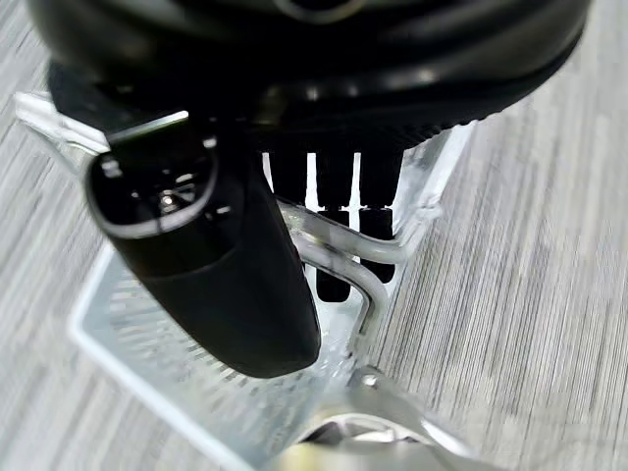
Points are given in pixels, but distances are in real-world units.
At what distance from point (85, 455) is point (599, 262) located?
109.0 cm

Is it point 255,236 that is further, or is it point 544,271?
point 544,271

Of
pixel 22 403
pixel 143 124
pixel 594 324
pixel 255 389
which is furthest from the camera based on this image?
pixel 22 403

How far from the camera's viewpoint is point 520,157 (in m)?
0.64

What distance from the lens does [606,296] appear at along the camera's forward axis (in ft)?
1.83

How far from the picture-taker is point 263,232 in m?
0.07

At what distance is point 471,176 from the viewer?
25.29 inches

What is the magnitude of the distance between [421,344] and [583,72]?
2.426ft

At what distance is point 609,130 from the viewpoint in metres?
0.64

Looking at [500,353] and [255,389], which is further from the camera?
[500,353]

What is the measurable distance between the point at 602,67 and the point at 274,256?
1.01 m

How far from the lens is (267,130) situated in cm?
6.6

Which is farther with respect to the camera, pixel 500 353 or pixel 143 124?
pixel 500 353

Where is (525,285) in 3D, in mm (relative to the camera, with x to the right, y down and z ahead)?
(417, 79, 578)

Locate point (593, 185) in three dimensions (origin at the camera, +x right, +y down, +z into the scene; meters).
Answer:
(0.586, -0.122, 0.613)

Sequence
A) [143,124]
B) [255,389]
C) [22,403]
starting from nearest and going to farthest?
[143,124]
[255,389]
[22,403]

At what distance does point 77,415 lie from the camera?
613mm

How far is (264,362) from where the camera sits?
85mm

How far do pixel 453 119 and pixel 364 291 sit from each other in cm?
7.7

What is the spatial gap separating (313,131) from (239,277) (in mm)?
37

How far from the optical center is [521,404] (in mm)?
528

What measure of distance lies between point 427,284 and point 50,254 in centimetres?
87.1

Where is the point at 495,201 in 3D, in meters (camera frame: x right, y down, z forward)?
(0.385, -0.090, 0.623)
